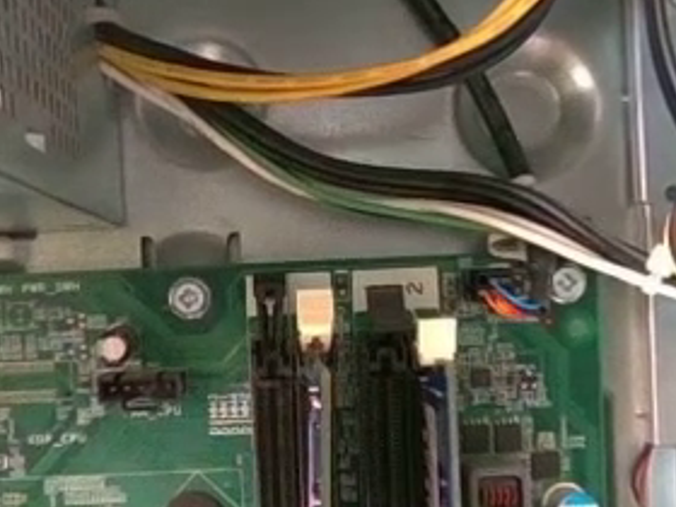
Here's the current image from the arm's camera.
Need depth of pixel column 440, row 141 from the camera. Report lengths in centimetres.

Depth: 19.7 centimetres.

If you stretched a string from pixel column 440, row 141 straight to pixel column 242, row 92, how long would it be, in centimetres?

About 4.9 centimetres apart.

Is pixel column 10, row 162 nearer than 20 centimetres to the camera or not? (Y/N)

Y.

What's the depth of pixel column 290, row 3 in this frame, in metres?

It's roughly 0.197 metres from the lens.

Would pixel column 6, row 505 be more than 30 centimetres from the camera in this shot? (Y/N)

N.

